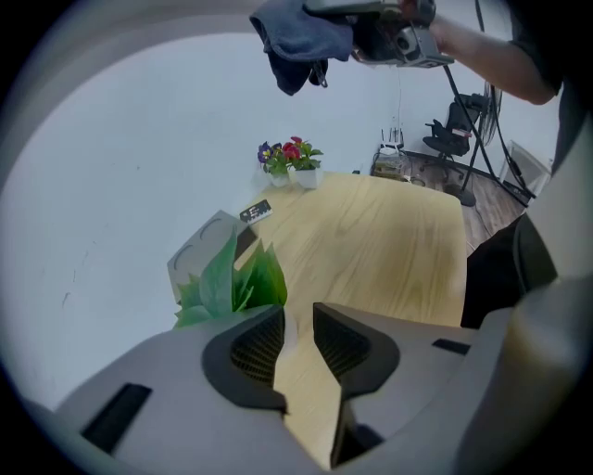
- please estimate depth for the smooth pale wooden table at <388, 242>
Measure in centimetres.
= 26.0
- please estimate depth for point <421, 206>
Measure in centimetres.
= 28.5
- Check if point <310, 237> is closer to camera than point <267, 228>. (Y/N)
= Y
